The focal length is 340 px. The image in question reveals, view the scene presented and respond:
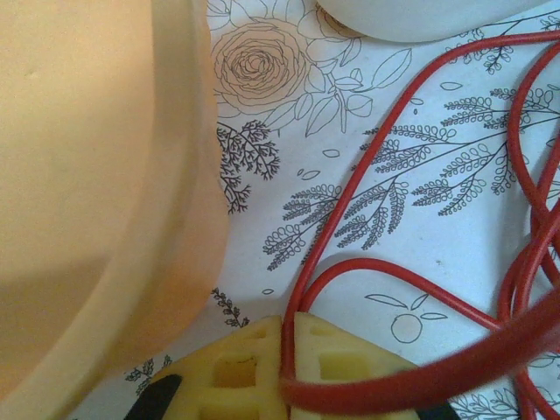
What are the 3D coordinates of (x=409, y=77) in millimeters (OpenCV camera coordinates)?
(44, -47, 118)

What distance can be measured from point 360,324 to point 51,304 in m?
0.094

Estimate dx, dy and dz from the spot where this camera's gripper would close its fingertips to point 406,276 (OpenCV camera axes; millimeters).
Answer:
(34, -16, 4)

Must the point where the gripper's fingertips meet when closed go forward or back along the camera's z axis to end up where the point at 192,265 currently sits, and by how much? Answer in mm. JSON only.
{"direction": "back", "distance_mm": 17}

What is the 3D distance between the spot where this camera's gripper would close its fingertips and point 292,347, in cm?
2.0

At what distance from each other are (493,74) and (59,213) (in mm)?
154

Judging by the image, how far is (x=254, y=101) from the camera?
0.122 m

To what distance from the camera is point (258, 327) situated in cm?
8.4

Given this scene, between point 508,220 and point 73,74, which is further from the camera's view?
point 73,74

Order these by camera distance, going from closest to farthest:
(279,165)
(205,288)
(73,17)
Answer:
(205,288) < (279,165) < (73,17)

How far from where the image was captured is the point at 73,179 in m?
0.116

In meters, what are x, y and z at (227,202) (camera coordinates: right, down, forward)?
(-0.018, -0.003, 0.112)

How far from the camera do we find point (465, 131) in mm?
110

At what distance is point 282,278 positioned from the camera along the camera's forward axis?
0.103 m

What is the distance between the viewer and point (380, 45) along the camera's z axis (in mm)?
123

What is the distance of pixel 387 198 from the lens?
10.7 cm

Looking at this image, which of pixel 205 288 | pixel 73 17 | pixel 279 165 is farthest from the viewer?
pixel 73 17

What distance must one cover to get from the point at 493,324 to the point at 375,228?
0.040 meters

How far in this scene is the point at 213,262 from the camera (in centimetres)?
9.7

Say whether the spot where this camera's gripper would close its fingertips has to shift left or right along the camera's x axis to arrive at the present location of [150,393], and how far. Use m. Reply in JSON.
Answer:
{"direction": "left", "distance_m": 0.025}

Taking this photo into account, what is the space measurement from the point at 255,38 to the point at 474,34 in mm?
80

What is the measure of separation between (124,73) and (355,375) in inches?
4.97

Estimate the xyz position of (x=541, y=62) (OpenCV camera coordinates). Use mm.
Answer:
(87, -50, 114)

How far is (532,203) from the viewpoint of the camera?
0.099 meters

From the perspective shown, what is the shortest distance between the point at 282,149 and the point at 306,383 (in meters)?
0.075

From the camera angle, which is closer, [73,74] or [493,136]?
[493,136]
